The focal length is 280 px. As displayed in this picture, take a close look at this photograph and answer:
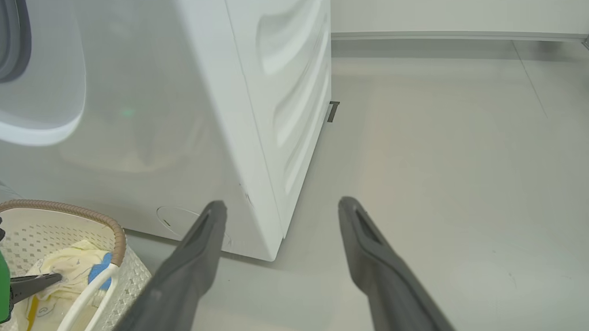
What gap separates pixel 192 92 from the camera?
0.20 metres

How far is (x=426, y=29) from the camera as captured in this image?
0.69 m

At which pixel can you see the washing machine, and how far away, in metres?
(191, 79), 0.194 metres

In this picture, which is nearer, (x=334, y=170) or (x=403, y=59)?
(x=334, y=170)

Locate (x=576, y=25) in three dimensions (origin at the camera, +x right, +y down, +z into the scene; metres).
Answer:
(0.640, -0.318, 0.639)

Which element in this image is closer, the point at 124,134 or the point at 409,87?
the point at 124,134

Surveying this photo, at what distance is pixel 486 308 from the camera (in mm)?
362

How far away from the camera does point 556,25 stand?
0.65m

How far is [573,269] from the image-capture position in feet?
1.25

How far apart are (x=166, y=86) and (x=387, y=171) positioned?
42.4 cm

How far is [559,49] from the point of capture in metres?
0.73

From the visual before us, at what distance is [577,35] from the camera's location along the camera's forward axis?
653mm

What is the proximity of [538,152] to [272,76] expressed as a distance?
0.52m

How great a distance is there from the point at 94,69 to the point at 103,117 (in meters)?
0.06

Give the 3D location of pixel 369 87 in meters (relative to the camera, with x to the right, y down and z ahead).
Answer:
(0.187, -0.191, 0.708)

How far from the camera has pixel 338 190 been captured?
1.678ft

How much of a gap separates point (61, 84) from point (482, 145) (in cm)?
64.8

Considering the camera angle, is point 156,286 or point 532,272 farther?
point 532,272
